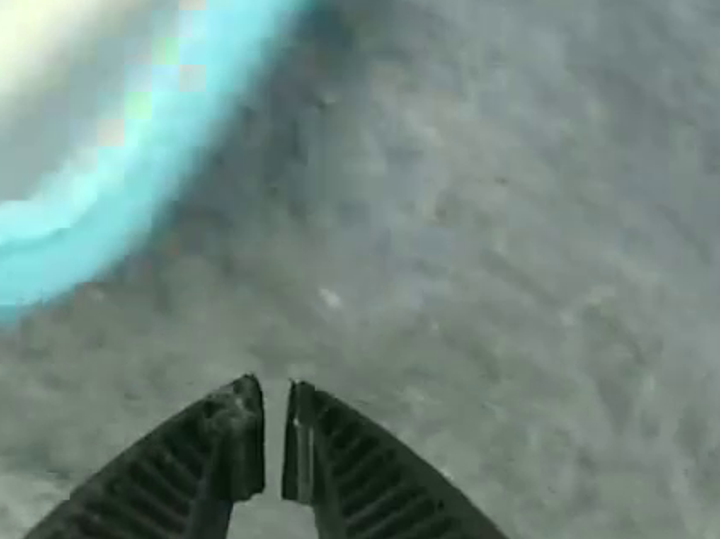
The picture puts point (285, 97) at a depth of 6.3 inches.
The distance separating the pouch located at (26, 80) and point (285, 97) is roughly 2.0 inches.
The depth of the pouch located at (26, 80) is 5.9 inches.
